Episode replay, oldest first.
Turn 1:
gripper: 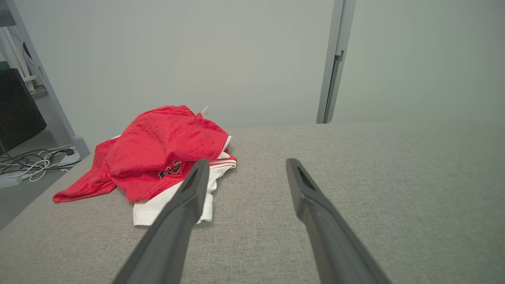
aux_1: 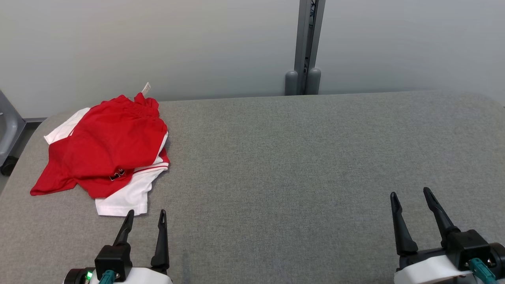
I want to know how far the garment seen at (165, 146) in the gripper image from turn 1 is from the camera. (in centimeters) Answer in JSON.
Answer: {"result_cm": 26.1}
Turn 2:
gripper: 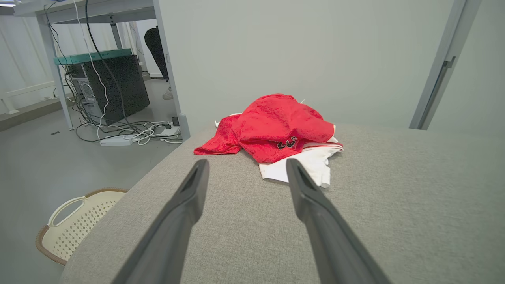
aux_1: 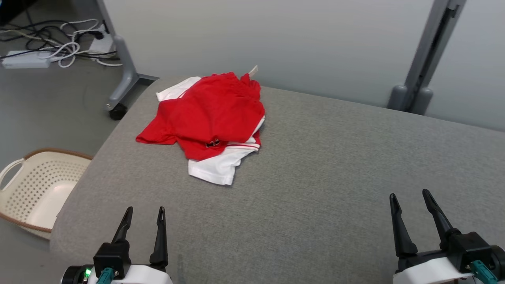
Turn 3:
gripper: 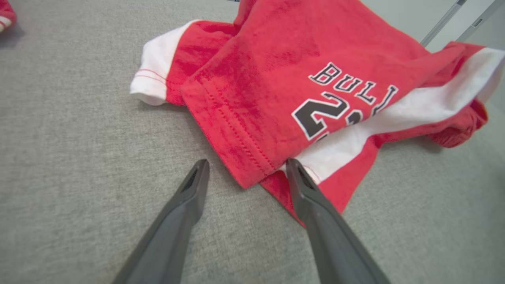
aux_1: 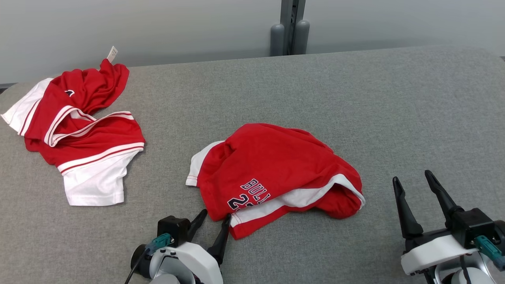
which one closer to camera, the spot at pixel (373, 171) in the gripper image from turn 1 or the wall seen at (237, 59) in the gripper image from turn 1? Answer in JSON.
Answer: {"result": "spot at pixel (373, 171) in the gripper image from turn 1"}
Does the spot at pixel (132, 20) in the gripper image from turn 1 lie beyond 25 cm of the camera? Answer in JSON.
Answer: {"result": true}
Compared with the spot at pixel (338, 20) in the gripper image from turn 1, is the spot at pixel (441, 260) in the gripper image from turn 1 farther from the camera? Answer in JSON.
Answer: {"result": false}
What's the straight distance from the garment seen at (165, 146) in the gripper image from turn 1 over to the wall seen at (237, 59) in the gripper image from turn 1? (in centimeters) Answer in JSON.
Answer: {"result_cm": 48.3}
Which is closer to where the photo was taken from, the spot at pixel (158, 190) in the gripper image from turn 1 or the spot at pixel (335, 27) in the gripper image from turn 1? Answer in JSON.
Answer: {"result": "spot at pixel (158, 190) in the gripper image from turn 1"}
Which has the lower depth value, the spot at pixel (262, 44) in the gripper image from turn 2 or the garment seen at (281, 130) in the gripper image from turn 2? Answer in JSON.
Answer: {"result": "garment seen at (281, 130) in the gripper image from turn 2"}
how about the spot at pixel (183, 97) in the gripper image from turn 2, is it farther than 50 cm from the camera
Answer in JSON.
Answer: {"result": true}
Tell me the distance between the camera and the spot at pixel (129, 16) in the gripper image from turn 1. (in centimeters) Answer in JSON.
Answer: {"result_cm": 55.8}
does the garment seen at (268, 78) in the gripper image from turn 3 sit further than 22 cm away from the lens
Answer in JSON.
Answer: {"result": false}
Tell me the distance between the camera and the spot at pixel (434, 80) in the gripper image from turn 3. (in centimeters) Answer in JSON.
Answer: {"result_cm": 13.2}
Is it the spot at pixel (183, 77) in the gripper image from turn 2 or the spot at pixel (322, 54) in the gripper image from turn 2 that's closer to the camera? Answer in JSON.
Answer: {"result": "spot at pixel (322, 54) in the gripper image from turn 2"}
